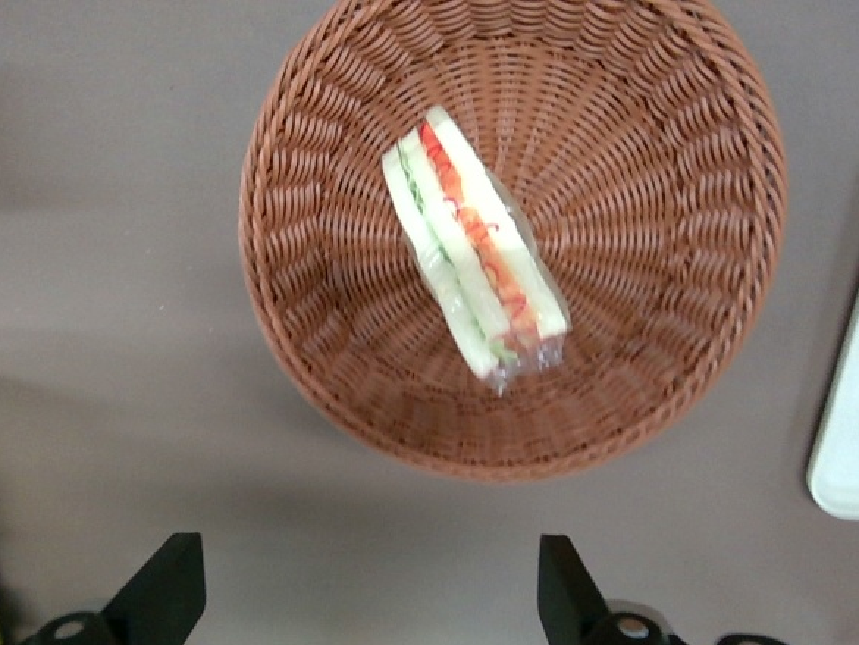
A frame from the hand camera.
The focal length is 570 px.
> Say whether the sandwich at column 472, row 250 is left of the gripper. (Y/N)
N
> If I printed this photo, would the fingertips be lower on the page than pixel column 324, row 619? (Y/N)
N.
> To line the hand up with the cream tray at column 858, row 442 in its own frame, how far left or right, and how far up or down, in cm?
To line the gripper up with the cream tray at column 858, row 442 in its own frame, it should move 32.0cm right and 4.3cm down.
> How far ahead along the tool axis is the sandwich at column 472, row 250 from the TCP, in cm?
Still 11.9cm.
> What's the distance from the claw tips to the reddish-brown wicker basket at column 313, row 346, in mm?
The fingertips are 203mm from the reddish-brown wicker basket at column 313, row 346.
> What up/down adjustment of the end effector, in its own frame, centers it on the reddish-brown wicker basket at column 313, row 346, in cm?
In the gripper's frame, the vertical correction needed to align with the reddish-brown wicker basket at column 313, row 346 is 3.0cm up.
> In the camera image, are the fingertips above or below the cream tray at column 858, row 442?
In the camera image, the fingertips are below the cream tray at column 858, row 442.
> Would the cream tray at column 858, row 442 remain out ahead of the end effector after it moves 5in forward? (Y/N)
Y
